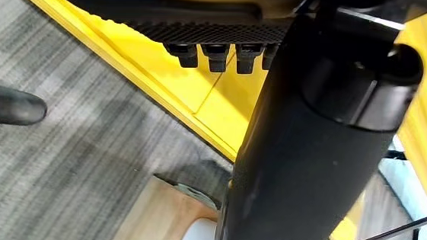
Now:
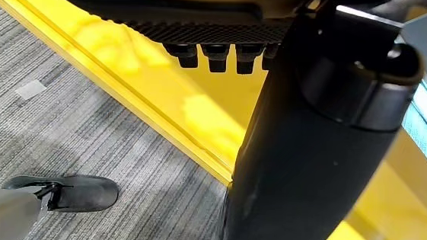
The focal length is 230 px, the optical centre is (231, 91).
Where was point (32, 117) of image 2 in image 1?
out of view
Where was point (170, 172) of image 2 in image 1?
[105, 94]
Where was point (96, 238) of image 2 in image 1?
[25, 151]
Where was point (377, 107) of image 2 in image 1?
on the gripper
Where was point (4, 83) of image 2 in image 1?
out of view
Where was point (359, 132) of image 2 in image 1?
on the gripper
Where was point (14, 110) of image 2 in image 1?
out of view
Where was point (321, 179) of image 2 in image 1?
on the gripper
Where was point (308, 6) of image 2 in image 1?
on the gripper
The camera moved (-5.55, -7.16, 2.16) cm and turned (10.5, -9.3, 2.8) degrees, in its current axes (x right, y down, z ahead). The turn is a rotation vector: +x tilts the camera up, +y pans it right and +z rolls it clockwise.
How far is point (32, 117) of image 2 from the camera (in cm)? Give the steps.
In image 1: out of view, so can't triangulate
Depth by eye ≈ 48.1 cm
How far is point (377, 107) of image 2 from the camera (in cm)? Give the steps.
In image 1: it moves with the camera, so can't triangulate
Depth by eye ≈ 6.2 cm
